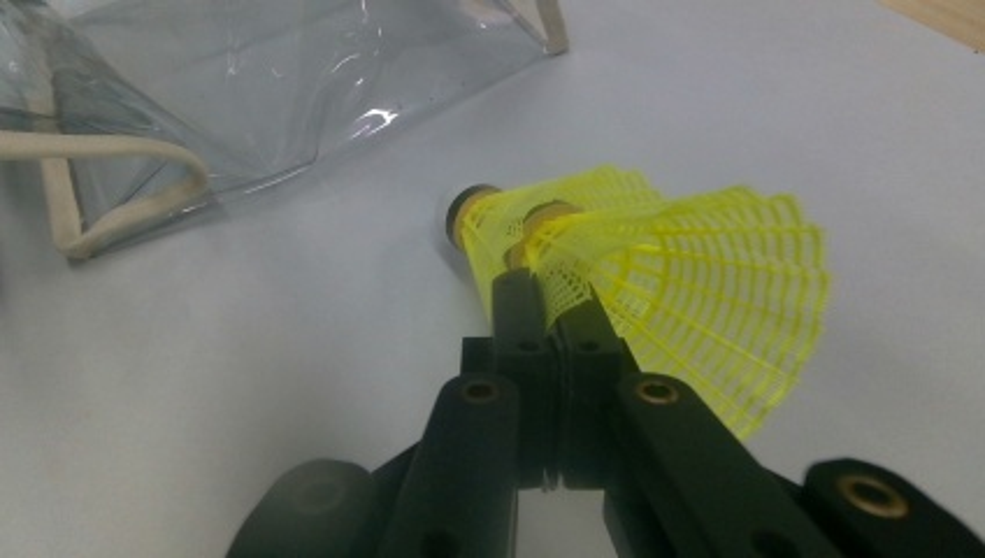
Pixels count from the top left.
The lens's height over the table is 0.166 m.
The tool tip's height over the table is 0.064 m.
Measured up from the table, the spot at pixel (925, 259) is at 0.000 m.
